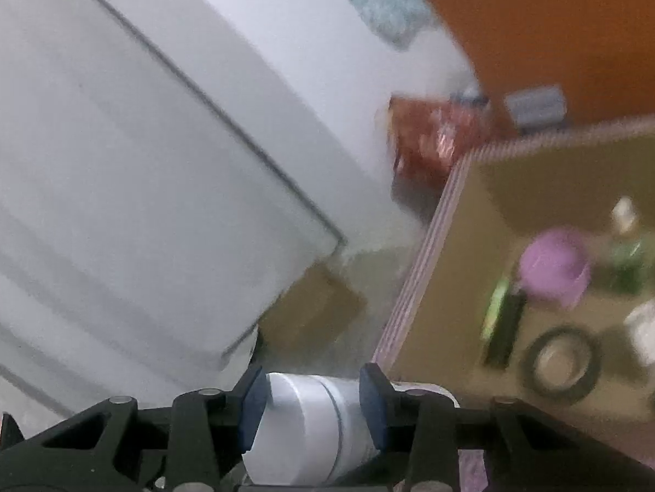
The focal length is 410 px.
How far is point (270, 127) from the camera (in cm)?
107.8
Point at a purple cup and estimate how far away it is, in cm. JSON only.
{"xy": [555, 268], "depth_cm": 32.9}
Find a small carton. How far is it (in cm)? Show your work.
Pixel: (311, 309)
Endpoints: (268, 356), (345, 280)
Size in pixels = √((345 − 268)² + (356 − 280)²) = 108 px
Actual size ≈ 32.3 cm
Distance from the camera = focal length × actual size / size in pixels = 410 × 32.3 / 108 = 122.6 cm
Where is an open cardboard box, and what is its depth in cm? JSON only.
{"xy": [481, 210], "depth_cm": 34.2}
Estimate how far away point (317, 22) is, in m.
1.003
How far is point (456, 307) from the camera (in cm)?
31.6
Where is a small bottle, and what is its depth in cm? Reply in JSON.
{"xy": [626, 254], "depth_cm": 24.0}
